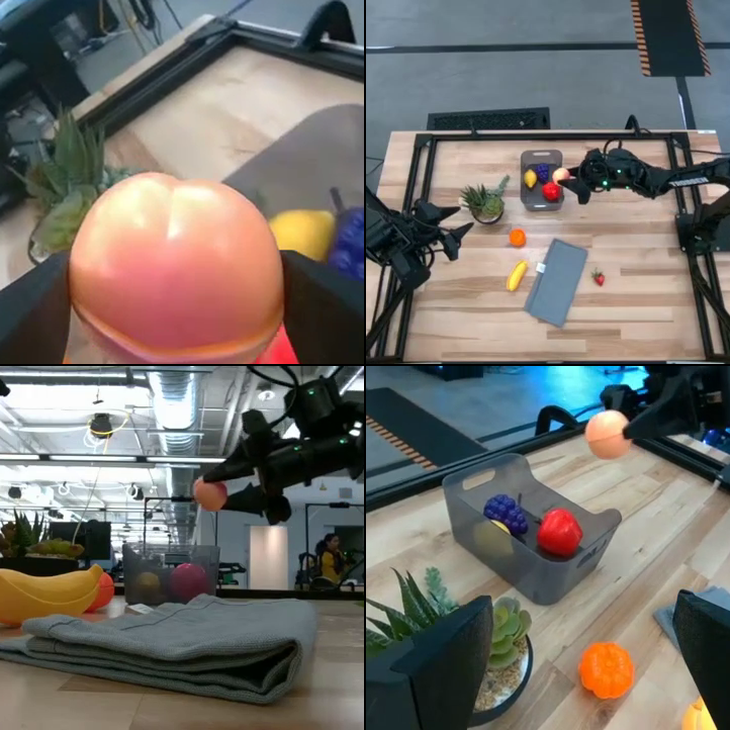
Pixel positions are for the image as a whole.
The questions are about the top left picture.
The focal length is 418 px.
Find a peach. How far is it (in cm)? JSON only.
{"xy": [174, 277], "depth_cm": 8.5}
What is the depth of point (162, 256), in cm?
8.6
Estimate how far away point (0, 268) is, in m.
0.482
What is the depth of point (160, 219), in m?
0.091
